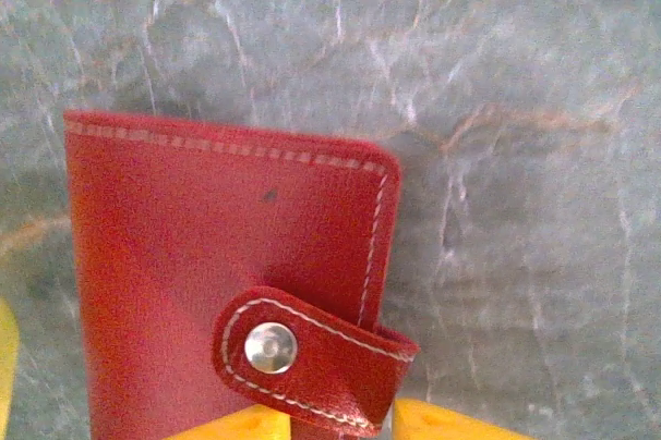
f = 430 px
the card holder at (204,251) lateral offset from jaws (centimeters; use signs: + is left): 3
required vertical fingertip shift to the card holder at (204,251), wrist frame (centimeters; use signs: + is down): -3
